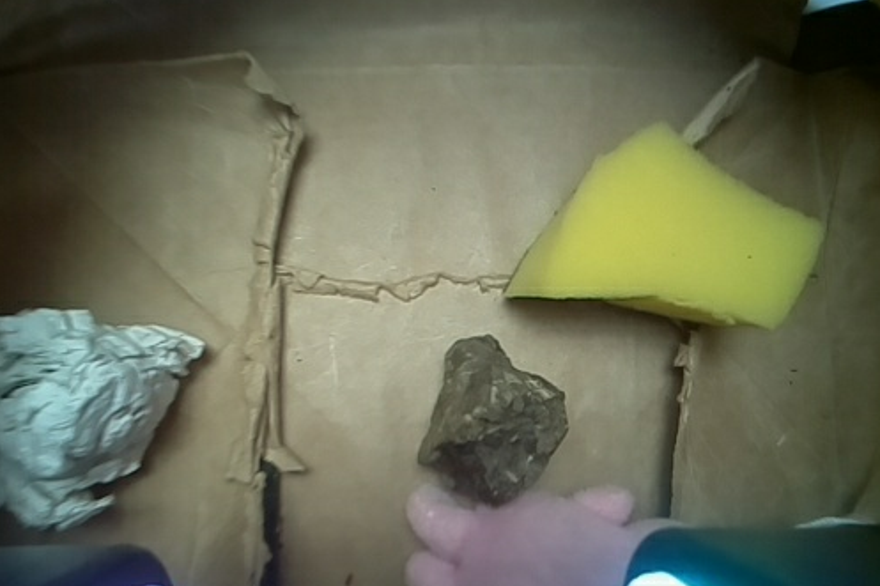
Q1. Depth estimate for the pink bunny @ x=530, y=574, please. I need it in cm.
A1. The depth is 12.5 cm.

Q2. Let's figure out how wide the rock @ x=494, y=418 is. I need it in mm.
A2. Somewhere near 30 mm.

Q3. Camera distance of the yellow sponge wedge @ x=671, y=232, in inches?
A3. Approximately 4.8 in.

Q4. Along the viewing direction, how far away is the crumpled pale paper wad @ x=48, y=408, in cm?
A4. Its depth is about 11.3 cm.

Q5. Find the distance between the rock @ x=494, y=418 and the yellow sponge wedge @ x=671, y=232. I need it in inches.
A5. About 2.2 in.

